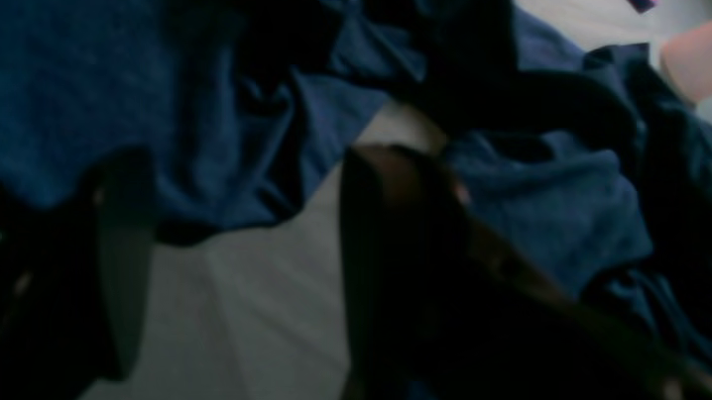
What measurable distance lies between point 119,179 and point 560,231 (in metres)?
0.229

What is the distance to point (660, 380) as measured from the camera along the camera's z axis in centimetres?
6.2

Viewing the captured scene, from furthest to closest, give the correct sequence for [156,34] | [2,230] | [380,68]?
[380,68] → [156,34] → [2,230]

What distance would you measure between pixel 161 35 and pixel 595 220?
22.1 cm

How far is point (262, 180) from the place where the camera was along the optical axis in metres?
0.192

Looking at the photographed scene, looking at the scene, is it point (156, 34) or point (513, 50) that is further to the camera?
point (513, 50)

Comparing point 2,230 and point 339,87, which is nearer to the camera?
point 2,230

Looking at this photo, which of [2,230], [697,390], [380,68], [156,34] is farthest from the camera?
[380,68]

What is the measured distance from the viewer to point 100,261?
7.9 centimetres

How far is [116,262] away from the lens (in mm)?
86

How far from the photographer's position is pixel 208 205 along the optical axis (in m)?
0.169

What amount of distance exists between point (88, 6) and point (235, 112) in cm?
6.0

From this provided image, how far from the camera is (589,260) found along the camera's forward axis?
283mm

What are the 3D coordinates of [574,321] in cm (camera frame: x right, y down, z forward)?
(2.6, 1.5, 7.0)

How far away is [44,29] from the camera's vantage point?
0.153 m

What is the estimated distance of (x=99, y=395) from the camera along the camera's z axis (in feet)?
0.420

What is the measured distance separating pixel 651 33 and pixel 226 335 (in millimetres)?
657

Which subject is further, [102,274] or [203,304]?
[203,304]

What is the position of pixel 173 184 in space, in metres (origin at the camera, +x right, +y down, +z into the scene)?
(-0.058, -0.005, 0.165)

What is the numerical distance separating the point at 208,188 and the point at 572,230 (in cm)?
18.4

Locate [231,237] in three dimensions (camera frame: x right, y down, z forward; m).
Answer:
(-0.042, 0.012, 0.176)

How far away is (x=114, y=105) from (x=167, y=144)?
20 mm

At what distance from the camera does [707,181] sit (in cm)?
35.6
